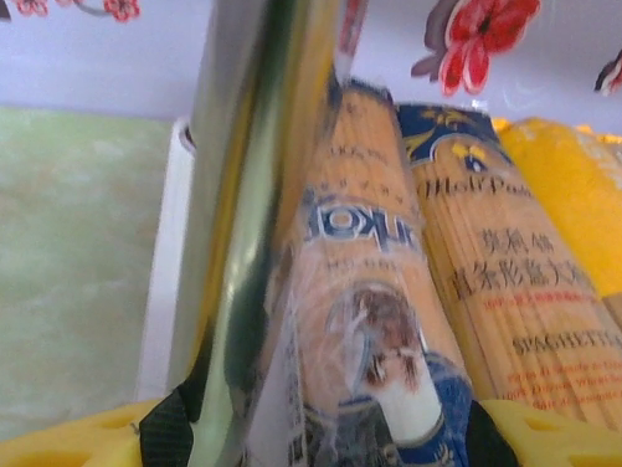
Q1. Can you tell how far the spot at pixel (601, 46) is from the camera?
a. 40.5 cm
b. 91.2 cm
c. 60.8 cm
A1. a

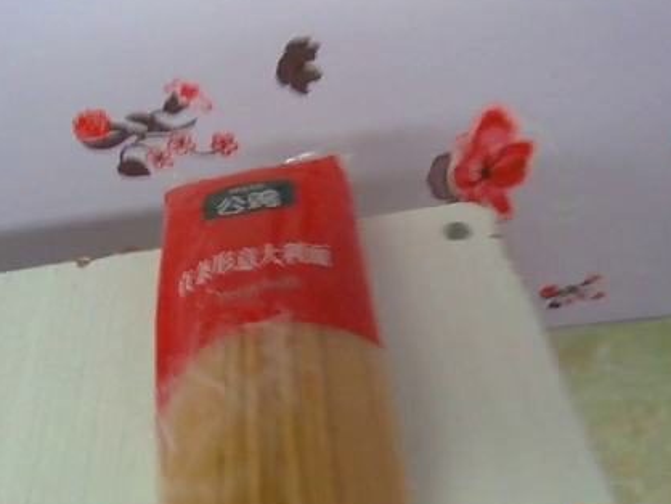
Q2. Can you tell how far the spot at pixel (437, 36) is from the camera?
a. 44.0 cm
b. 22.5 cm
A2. a

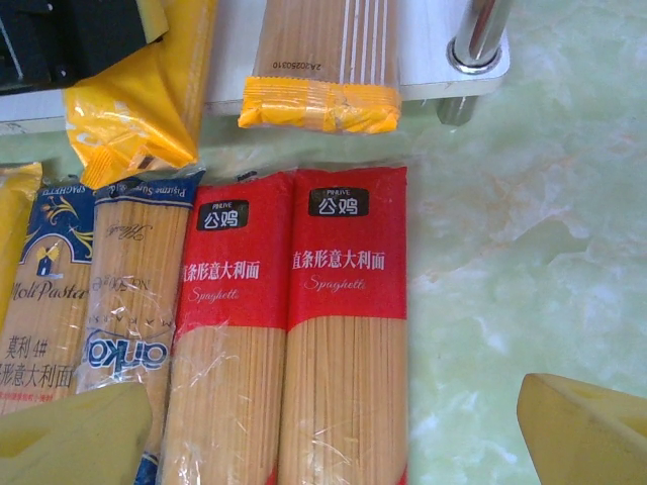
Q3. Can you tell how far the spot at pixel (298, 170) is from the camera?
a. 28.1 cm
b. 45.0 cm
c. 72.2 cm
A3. a

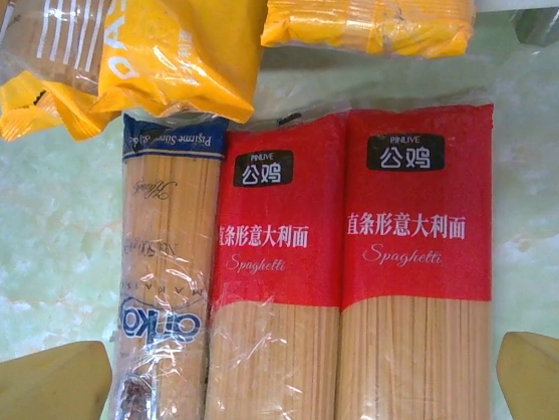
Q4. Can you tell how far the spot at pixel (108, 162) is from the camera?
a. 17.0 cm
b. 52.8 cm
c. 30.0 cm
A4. c

